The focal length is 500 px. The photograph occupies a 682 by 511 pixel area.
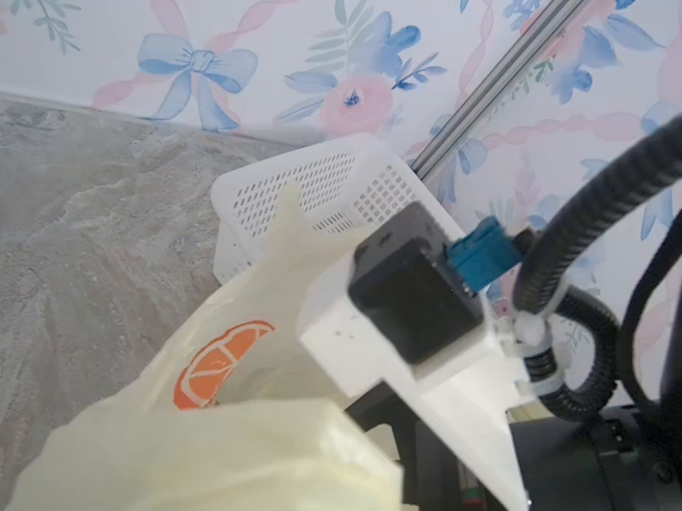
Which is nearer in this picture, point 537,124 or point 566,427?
point 566,427

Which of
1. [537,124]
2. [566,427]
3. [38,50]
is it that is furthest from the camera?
[537,124]

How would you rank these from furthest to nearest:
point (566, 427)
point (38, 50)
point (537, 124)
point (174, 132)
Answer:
point (537, 124), point (174, 132), point (38, 50), point (566, 427)

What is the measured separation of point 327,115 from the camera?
2.586 ft

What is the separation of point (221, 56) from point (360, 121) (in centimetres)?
27.1

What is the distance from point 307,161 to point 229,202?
0.434 ft

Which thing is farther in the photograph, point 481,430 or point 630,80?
point 630,80

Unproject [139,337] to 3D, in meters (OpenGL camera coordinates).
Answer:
(-0.176, -0.069, -0.456)

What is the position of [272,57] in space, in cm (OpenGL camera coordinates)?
(-8.6, 23.8, -66.6)

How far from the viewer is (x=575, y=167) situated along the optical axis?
0.795 metres

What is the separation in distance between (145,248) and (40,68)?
0.212 m

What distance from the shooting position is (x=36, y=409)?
38.0 centimetres

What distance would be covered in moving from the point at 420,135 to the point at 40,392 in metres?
0.731

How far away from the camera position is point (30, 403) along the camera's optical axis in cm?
38.0

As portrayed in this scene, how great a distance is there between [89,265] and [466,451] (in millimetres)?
428

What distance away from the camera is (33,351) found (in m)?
0.402

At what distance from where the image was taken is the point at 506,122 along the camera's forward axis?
88.2 centimetres

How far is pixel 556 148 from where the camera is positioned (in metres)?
0.817

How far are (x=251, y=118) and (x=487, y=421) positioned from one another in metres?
0.656

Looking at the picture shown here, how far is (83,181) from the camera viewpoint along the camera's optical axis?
52.1 cm

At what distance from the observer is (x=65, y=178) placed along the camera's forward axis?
1.679ft

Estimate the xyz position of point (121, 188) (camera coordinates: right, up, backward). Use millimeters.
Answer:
(-225, 64, -544)

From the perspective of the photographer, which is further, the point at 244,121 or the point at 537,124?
the point at 537,124
